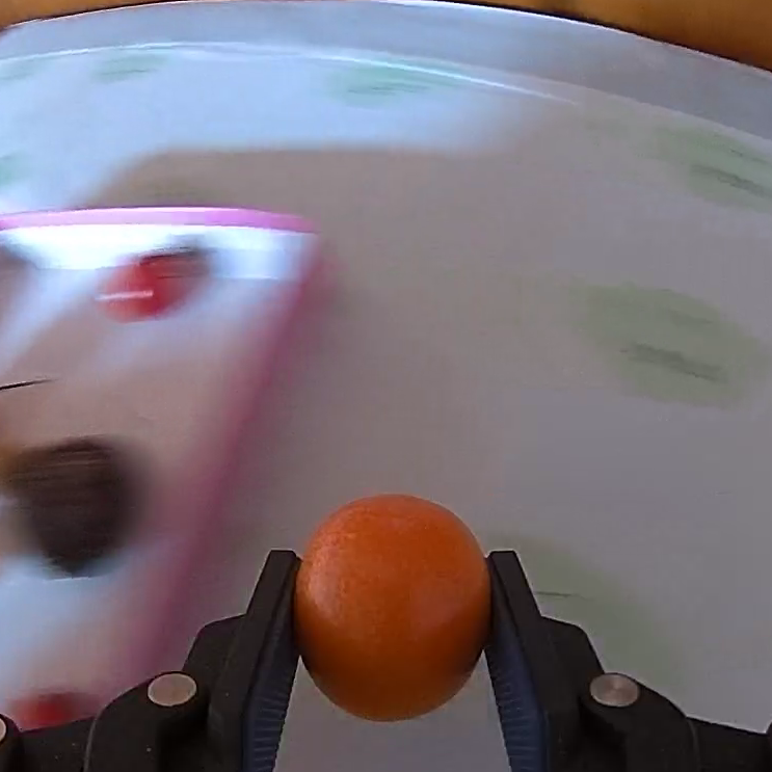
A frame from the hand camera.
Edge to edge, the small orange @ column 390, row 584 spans 3.3 centimeters.
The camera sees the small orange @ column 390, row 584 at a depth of 9.8 centimeters.
